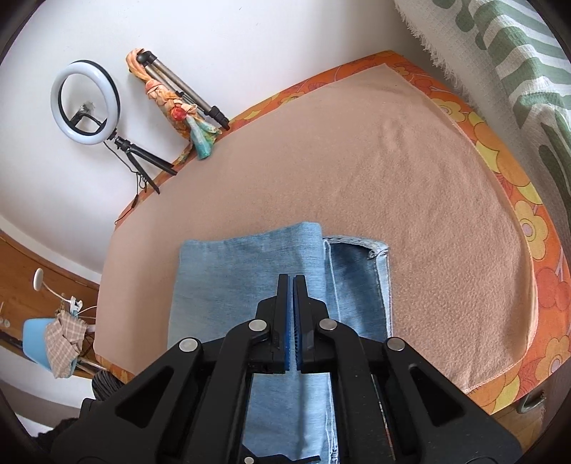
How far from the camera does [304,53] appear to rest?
0.389 metres

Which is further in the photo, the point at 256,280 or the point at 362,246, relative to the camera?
the point at 256,280

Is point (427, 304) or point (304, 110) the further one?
point (304, 110)

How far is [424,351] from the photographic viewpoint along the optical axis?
0.140m

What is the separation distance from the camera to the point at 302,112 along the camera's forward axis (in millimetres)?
376

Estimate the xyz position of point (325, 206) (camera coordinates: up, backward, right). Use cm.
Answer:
(2.2, -26.0, 4.6)

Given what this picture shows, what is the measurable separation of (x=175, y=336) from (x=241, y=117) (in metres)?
0.496

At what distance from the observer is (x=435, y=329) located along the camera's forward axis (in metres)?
0.144

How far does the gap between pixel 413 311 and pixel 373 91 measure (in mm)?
346

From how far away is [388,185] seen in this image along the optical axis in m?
0.230

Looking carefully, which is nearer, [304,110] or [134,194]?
[304,110]

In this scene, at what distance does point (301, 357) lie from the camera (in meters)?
0.066

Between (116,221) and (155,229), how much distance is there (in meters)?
0.500

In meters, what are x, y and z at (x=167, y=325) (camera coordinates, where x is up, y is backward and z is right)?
(-0.167, -0.301, -0.199)

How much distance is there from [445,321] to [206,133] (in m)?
0.545

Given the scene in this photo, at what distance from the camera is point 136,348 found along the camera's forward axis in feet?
1.062

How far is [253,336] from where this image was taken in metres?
0.073
